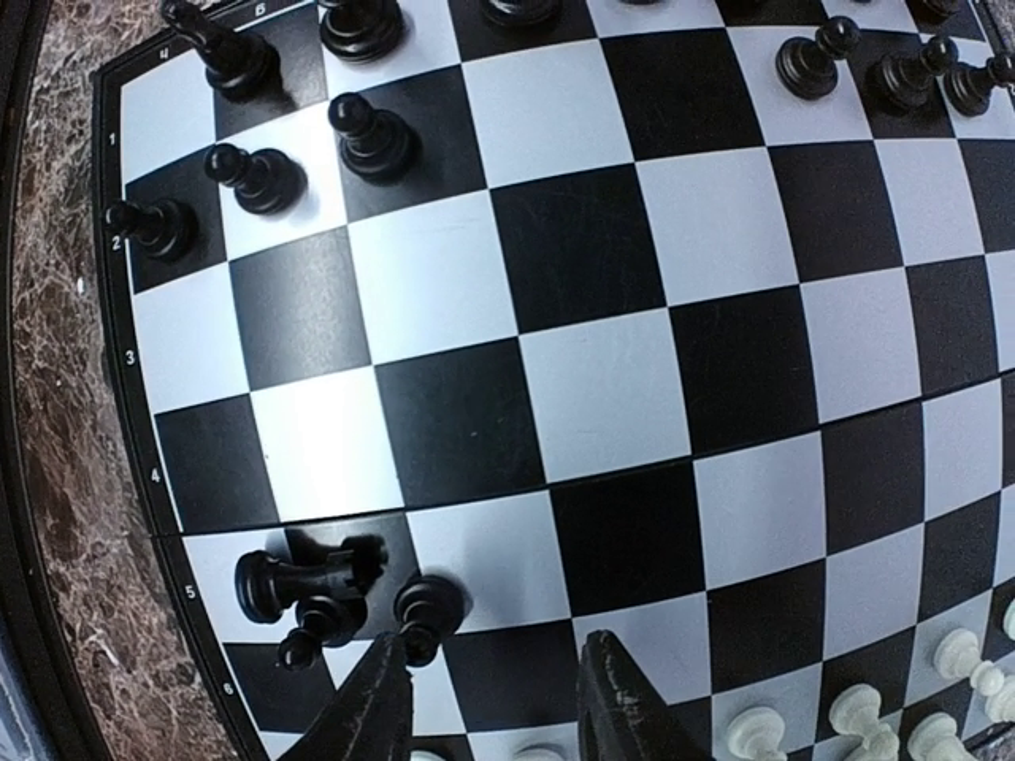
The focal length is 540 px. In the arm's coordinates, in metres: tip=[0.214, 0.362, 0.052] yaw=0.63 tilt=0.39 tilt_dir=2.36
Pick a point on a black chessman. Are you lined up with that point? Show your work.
Black chessman: at (265, 181)
Spot straight below the gripper: (501, 605)
Gap right in the picture ≈ -0.050 m
Gap up in the picture ≈ 0.095 m
Picture right, in the arm's axes = (cos(yaw), sin(yaw)) = (cos(0.63), sin(0.63)) = (0.808, 0.589)
Picture up, in the arm's axes = (-sin(yaw), cos(yaw)) = (-0.589, 0.808)
Move = gap right × picture right + gap up × picture up = -0.050 × (0.808, 0.589) + 0.095 × (-0.589, 0.808) = (-0.096, 0.047) m
Goal = tip + move = (0.214, 0.362) + (-0.096, 0.047) = (0.118, 0.409) m
Length of the move = √((-0.096)² + 0.047²) = 0.107 m
Lined up (within 0.02 m)? 0.107 ≥ 0.02, so no
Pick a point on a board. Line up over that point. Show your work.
Board: at (654, 365)
Spot straight below the gripper: (501, 605)
Gap right in the picture ≈ 0.032 m
Gap up in the picture ≈ 0.054 m
Picture right, in the arm's axes = (cos(yaw), sin(yaw)) = (cos(0.63), sin(0.63)) = (0.808, 0.589)
Picture up, in the arm's axes = (-sin(yaw), cos(yaw)) = (-0.589, 0.808)
Move = gap right × picture right + gap up × picture up = 0.032 × (0.808, 0.589) + 0.054 × (-0.589, 0.808) = (-0.006, 0.062) m
Goal = tip + move = (0.214, 0.362) + (-0.006, 0.062) = (0.208, 0.424) m
Length of the move = √((-0.006)² + 0.062²) = 0.062 m
Lined up already (within 0.02 m)? 0.062 ≥ 0.02, so no
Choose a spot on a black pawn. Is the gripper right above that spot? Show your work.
Black pawn: at (804, 62)
Spot straight below the gripper: (501, 605)
Gap right in the picture ≈ 0.069 m
Gap up in the picture ≈ 0.122 m
Picture right, in the arm's axes = (cos(yaw), sin(yaw)) = (cos(0.63), sin(0.63)) = (0.808, 0.589)
Picture up, in the arm's axes = (-sin(yaw), cos(yaw)) = (-0.589, 0.808)
Move = gap right × picture right + gap up × picture up = 0.069 × (0.808, 0.589) + 0.122 × (-0.589, 0.808) = (-0.016, 0.139) m
Goal = tip + move = (0.214, 0.362) + (-0.016, 0.139) = (0.198, 0.501) m
Length of the move = √((-0.016)² + 0.139²) = 0.140 m
Lined up (within 0.02 m)? 0.140 ≥ 0.02, so no
